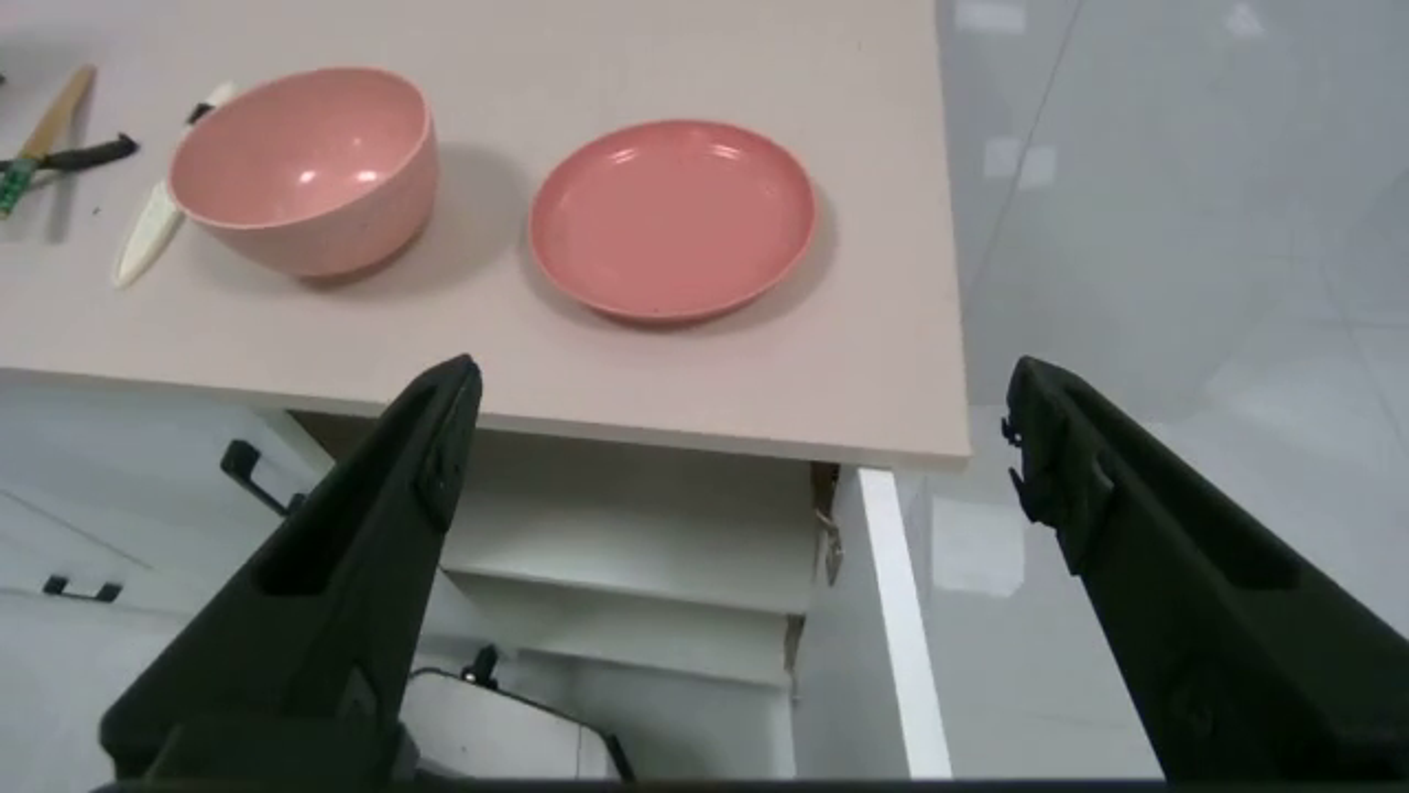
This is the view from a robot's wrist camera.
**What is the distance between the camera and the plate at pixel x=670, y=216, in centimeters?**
about 44.0 centimeters

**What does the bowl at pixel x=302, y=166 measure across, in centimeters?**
about 14.6 centimeters

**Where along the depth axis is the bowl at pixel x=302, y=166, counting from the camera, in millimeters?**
about 455 millimeters

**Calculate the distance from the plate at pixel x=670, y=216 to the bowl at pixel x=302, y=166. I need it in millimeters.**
about 238 millimeters

